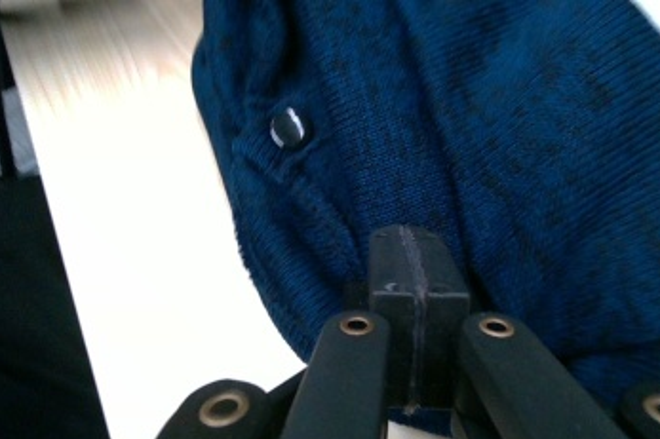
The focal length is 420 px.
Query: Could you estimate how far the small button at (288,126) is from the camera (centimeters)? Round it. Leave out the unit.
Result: 15
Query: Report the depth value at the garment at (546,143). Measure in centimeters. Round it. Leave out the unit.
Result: 12
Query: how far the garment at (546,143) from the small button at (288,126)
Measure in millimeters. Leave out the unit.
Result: 86
